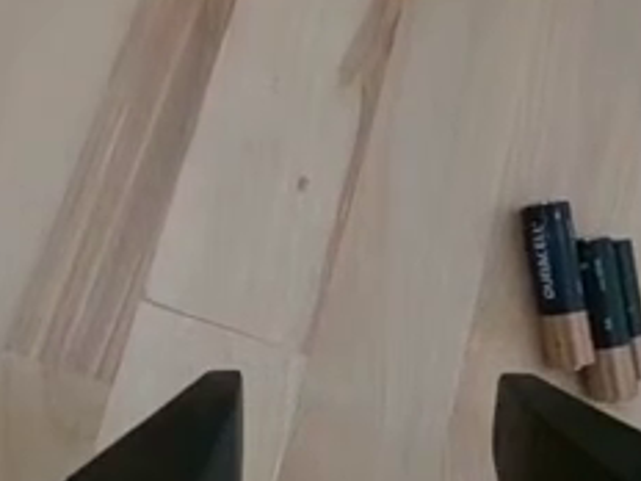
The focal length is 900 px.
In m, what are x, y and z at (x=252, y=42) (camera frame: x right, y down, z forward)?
(-0.018, -0.052, 0.236)

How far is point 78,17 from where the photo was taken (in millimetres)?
215

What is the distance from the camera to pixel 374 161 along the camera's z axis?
249 mm

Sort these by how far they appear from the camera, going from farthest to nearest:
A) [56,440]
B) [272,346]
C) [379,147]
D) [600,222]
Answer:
1. [600,222]
2. [379,147]
3. [272,346]
4. [56,440]

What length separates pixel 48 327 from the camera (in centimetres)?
20.3

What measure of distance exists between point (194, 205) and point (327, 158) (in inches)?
1.60

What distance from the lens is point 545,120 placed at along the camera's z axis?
0.28m

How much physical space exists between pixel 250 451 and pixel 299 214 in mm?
62

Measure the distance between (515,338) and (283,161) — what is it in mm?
88

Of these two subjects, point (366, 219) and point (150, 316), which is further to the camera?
point (366, 219)

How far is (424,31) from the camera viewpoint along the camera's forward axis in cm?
26.3

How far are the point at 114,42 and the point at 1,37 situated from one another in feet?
0.09

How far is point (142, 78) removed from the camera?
221 mm

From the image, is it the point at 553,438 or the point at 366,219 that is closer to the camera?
the point at 553,438

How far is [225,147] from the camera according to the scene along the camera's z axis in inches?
9.01

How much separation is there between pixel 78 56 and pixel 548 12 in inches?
5.97

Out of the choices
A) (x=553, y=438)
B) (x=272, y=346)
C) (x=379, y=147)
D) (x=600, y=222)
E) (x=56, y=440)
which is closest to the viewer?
(x=553, y=438)

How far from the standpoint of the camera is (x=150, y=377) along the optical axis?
213mm

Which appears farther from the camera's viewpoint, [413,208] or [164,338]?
[413,208]

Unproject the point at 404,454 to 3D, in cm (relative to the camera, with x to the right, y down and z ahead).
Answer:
(2.3, 5.8, 24.2)

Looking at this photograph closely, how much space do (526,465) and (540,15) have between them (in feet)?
0.71

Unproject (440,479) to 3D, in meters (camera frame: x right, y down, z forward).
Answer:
(0.033, 0.066, 0.246)

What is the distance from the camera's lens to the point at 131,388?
210mm
